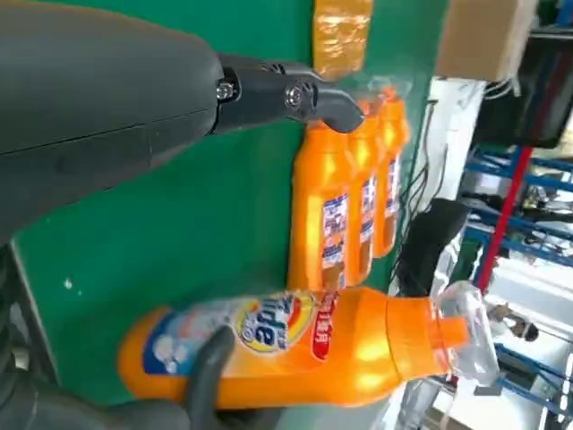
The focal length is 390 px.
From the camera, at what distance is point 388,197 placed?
646 mm

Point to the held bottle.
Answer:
(301, 345)

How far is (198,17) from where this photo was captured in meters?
0.33

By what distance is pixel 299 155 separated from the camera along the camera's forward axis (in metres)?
0.50

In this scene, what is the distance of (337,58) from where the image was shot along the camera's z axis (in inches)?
19.36

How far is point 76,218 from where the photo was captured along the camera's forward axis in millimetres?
287

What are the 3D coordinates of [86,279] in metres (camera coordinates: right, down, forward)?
(-0.166, 0.054, 0.308)

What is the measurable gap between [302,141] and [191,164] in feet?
0.62

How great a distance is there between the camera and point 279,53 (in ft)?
1.39

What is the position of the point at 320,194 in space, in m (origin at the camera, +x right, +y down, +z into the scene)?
(0.043, -0.026, 0.498)

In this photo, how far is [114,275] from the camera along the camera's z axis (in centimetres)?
32.9

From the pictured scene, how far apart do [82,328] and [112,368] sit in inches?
2.39

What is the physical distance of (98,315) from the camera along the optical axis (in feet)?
1.07

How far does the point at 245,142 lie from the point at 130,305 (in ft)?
0.68
